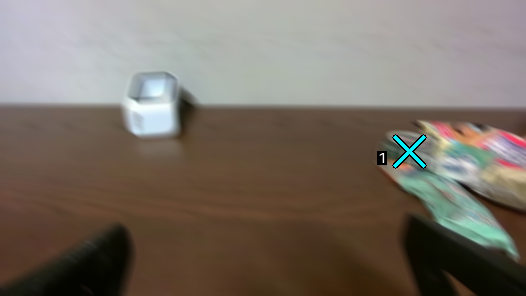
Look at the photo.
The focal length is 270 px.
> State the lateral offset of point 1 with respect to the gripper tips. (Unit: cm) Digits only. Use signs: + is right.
20.2
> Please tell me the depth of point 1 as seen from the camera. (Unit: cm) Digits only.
36.5
